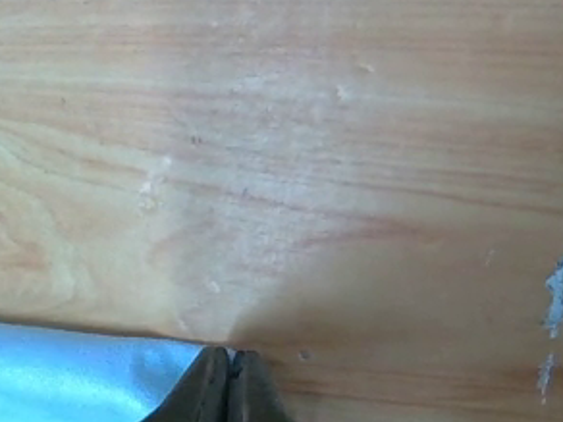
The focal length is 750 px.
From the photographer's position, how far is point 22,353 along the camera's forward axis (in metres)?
0.166

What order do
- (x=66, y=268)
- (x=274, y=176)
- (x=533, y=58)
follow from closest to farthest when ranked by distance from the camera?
(x=533, y=58) < (x=274, y=176) < (x=66, y=268)

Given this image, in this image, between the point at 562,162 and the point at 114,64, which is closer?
the point at 562,162

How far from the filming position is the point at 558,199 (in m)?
0.122

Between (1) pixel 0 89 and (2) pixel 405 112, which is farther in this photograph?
(1) pixel 0 89

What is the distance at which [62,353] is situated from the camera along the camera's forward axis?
6.39 inches

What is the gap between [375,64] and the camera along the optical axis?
0.416ft

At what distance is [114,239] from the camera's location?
0.154 m

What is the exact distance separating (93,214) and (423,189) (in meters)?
0.068

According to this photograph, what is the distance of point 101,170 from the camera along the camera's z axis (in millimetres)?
151

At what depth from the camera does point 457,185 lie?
127 mm

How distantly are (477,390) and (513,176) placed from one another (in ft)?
0.131

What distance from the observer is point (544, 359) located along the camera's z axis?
0.423 feet

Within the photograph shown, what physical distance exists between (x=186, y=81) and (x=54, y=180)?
0.124 ft

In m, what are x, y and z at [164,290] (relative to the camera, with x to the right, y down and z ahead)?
(-0.024, 0.016, 0.153)

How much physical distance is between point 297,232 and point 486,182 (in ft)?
0.115

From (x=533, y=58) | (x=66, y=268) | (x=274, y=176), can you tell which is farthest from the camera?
(x=66, y=268)

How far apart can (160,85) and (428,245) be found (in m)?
0.057

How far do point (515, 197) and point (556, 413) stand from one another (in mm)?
40

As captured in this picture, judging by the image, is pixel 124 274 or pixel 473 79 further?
pixel 124 274

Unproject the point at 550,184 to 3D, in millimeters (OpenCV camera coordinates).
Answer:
(43, -4, 122)

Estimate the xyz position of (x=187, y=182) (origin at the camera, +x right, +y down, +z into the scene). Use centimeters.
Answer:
(-1.8, -0.5, 14.5)

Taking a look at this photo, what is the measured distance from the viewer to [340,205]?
13.5cm
